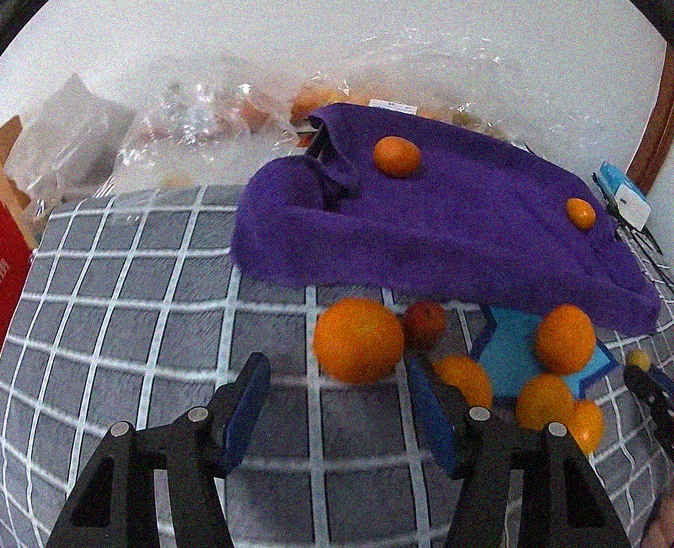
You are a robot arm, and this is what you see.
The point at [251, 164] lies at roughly 21.4 cm from the camera.
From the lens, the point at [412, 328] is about 12.9 cm away.
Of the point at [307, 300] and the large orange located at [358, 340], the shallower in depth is the large orange located at [358, 340].
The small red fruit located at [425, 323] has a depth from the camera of 12.8 cm.
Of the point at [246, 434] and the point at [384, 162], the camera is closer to the point at [246, 434].
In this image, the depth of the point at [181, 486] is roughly 4.3 cm.
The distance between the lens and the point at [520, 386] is 12.4 cm.
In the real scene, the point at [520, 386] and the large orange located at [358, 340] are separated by 10.1 cm, point to point.
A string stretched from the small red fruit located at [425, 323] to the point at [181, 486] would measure 11.7 cm.
